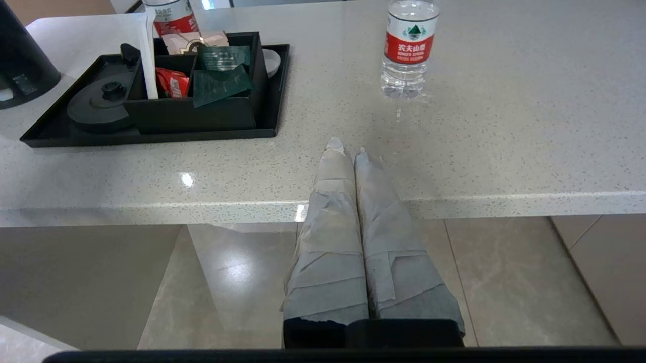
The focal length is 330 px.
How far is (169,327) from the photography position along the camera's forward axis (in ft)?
3.832

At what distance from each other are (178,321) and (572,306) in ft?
4.627

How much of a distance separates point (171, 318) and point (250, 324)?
0.302 metres

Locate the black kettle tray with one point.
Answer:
(45, 136)

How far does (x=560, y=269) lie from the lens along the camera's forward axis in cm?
123.2

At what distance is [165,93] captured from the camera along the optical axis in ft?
1.377

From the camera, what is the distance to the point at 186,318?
1.185 meters

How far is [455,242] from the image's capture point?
130.4 centimetres

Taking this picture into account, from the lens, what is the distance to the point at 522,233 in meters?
1.341

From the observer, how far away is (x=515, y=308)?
3.784ft

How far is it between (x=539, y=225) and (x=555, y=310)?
1.189ft

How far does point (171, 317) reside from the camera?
119.1cm

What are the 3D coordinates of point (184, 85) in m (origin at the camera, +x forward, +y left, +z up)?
(0.407, 0.177, 0.121)

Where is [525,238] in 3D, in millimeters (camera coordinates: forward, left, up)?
(1326, -818, -228)

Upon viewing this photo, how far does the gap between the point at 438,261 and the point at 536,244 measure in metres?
0.422

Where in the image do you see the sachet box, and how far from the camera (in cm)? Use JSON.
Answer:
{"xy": [202, 75], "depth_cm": 39.0}
